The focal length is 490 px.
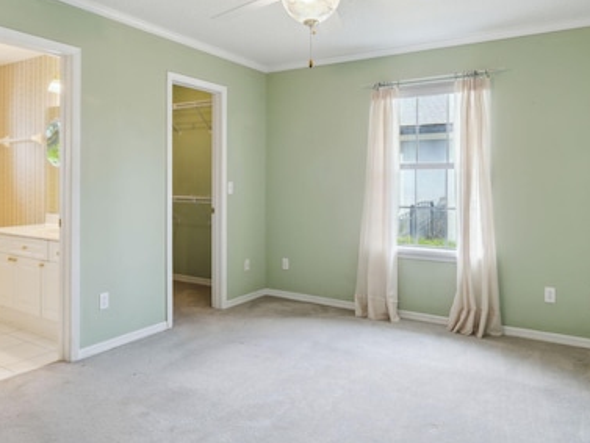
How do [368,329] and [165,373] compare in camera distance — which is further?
[368,329]

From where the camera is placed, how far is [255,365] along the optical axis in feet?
11.3

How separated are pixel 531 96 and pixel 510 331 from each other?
1916 mm

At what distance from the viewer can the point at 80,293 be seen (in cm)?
348

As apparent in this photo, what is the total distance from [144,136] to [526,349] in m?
3.37

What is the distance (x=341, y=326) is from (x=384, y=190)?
1268 mm

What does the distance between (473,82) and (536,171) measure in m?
0.89

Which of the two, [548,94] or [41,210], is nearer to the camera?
[548,94]

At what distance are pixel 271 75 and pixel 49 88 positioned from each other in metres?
2.21

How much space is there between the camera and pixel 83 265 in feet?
11.4

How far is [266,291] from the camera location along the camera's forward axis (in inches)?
213

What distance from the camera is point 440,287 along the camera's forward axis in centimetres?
440

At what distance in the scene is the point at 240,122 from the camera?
4.93 metres

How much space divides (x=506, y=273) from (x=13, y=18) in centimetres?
404

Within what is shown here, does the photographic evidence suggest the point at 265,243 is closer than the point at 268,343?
No

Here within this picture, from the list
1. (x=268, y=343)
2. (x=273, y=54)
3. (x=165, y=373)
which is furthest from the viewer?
(x=273, y=54)

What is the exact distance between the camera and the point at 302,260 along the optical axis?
5176mm

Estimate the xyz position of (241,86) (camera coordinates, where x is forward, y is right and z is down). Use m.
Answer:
(4.92, -0.55, -1.39)

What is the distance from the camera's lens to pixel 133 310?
3904 millimetres

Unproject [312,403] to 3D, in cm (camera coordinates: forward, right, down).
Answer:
(290, 10, 103)

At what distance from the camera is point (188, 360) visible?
3.51m

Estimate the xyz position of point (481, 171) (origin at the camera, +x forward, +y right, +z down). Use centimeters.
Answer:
(401, 154, -42)

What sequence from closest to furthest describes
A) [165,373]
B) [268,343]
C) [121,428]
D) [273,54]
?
[121,428] → [165,373] → [268,343] → [273,54]
